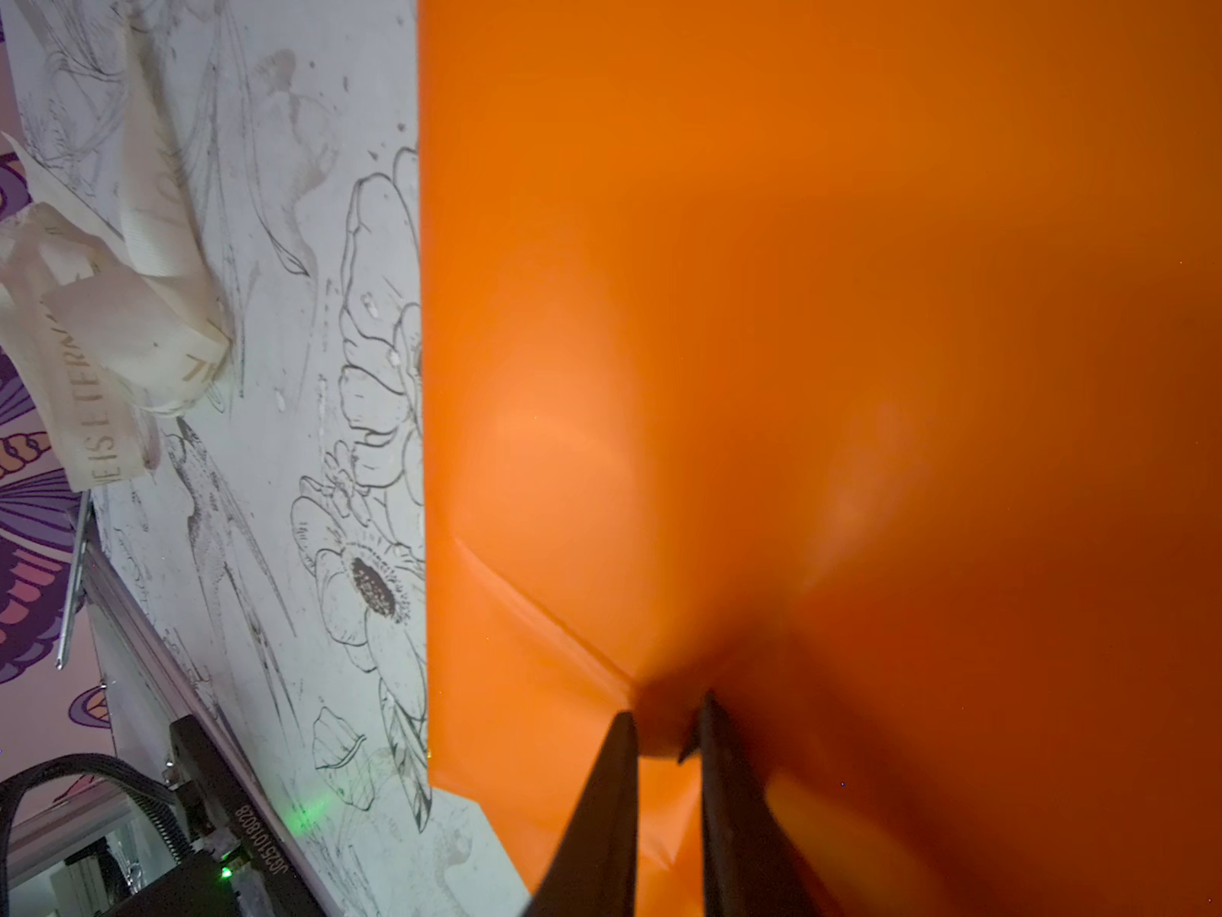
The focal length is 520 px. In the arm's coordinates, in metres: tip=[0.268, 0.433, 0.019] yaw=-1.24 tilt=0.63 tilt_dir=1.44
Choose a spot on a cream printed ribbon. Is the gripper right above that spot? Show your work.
Cream printed ribbon: at (107, 333)
Where the gripper would land: (667, 735)
Error right in the picture ≈ -0.193 m
Error up in the picture ≈ 0.067 m
Picture right, in the arm's axes = (cos(yaw), sin(yaw)) = (cos(-1.24), sin(-1.24)) = (0.325, -0.946)
Picture up, in the arm's axes = (-sin(yaw), cos(yaw)) = (0.946, 0.325)
Move = error right × picture right + error up × picture up = -0.193 × (0.325, -0.946) + 0.067 × (0.946, 0.325) = (0.001, 0.204) m
Goal = tip + move = (0.268, 0.433) + (0.001, 0.204) = (0.269, 0.637) m
Length of the move = √(0.001² + 0.204²) = 0.204 m
Lined up (within 0.02 m)? 0.204 ≥ 0.02, so no
